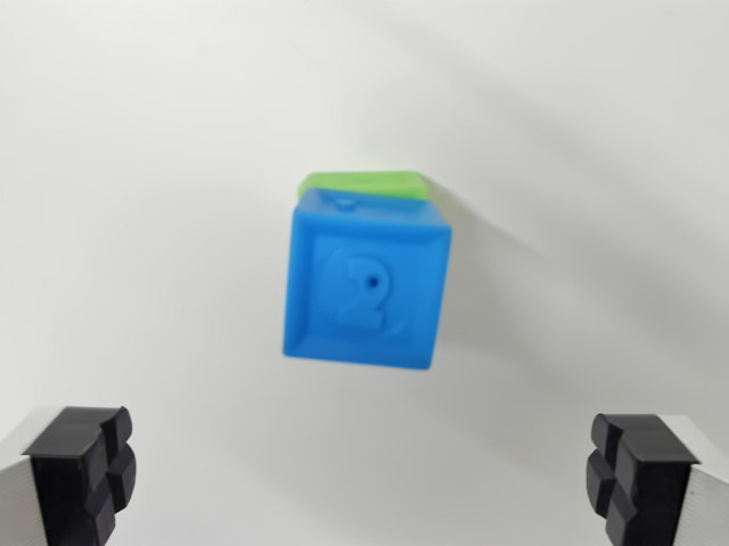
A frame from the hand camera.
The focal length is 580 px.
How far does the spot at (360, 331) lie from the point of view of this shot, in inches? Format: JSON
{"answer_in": 7.9}
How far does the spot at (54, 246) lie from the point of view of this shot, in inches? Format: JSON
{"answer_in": 11.6}
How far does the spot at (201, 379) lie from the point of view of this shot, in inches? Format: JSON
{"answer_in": 12.5}
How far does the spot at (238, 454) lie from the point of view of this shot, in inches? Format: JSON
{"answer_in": 13.0}
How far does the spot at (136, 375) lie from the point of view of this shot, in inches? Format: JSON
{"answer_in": 12.4}
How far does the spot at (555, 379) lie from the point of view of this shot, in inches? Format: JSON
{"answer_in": 12.6}
